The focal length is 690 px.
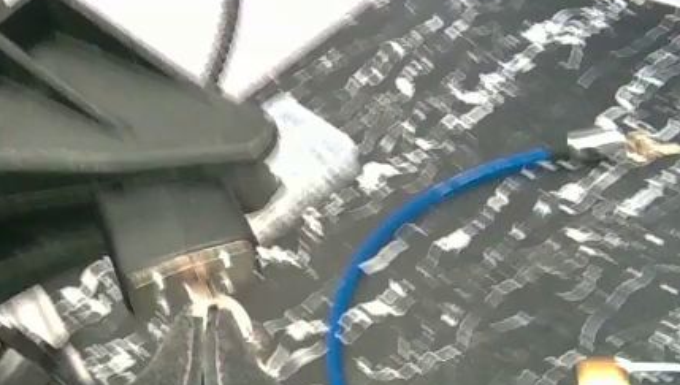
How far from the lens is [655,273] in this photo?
0.58 meters

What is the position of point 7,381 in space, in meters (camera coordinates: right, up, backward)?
(-0.264, -0.150, -0.502)

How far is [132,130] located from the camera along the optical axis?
0.16 metres

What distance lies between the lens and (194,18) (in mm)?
853

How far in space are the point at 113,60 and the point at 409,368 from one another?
1.481 feet

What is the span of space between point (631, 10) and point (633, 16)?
11 mm

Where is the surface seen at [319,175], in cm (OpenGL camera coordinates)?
(-2.4, 1.7, -71.8)

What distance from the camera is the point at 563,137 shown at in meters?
0.70

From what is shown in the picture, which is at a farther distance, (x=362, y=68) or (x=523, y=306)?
(x=362, y=68)

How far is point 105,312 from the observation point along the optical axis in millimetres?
706

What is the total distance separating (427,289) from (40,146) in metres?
0.50

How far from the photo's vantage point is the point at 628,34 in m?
0.78

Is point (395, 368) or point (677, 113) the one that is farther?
point (677, 113)

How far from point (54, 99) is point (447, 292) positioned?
1.611ft

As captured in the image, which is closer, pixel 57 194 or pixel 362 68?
pixel 57 194

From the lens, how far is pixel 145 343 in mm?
663

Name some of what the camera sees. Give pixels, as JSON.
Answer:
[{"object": "blue cable", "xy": [379, 232]}]

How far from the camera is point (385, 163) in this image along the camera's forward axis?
0.74 metres
